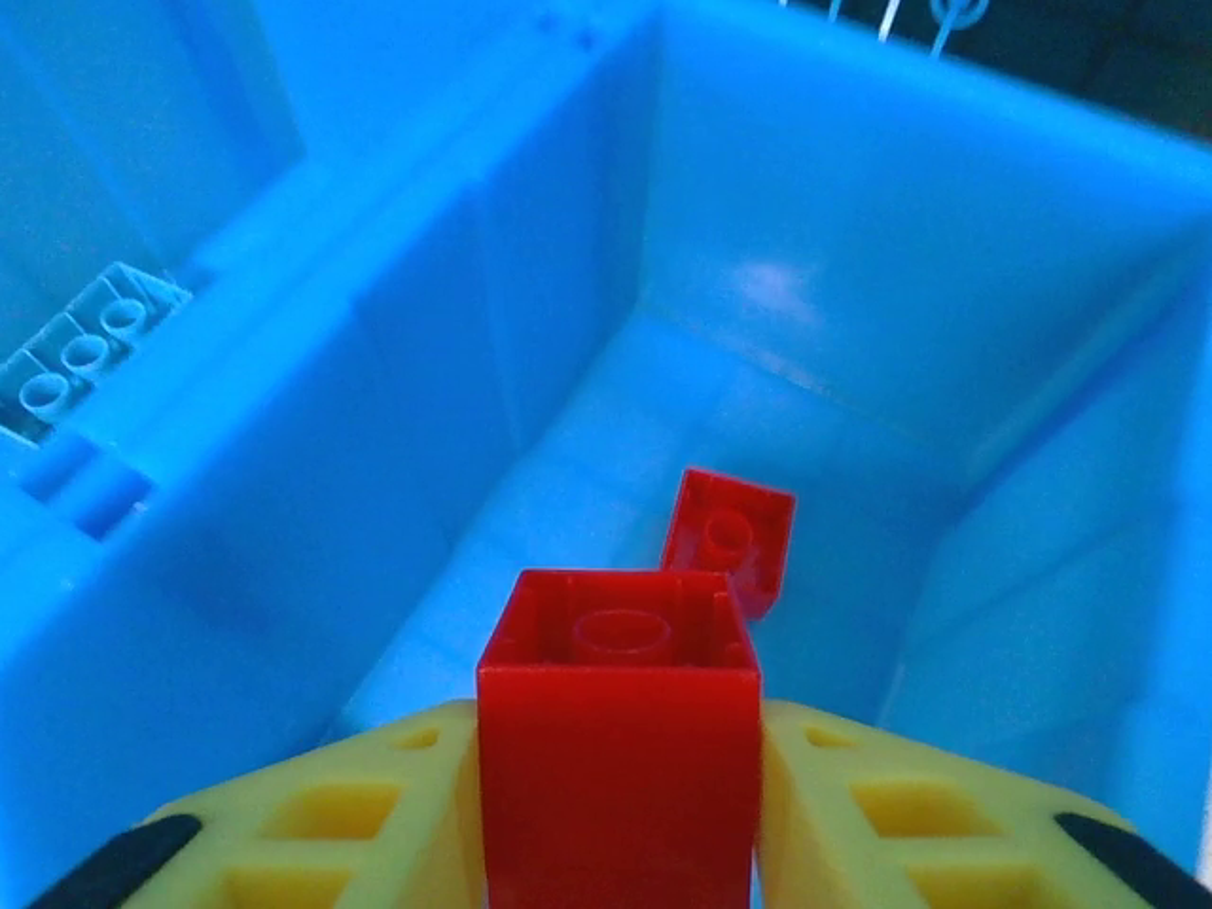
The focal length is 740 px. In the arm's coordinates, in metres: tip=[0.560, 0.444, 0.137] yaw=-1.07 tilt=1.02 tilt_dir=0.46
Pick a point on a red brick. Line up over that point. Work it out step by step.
Red brick: pixel (616, 748)
Going straight down, the gripper lands at: (619, 737)
Offset right in the picture ≈ -0.001 m
Offset up in the picture ≈ -0.004 m
Picture right, in the arm's axes = (cos(yaw), sin(yaw)) = (cos(-1.07), sin(-1.07)) = (0.480, -0.877)
Picture up, in the arm's axes = (-sin(yaw), cos(yaw)) = (0.877, 0.480)
Move = offset right · picture right + offset up · picture up = -0.001 · (0.480, -0.877) + (-0.004) · (0.877, 0.480) = (-0.004, -0.001) m
Target = tip + move = (0.560, 0.444) + (-0.004, -0.001) = (0.556, 0.443) m
Distance to move = √((-0.004)² + (-0.001)²) = 0.004 m
Lined up before the move (within 0.02 m)? 0.004 < 0.02, so yes
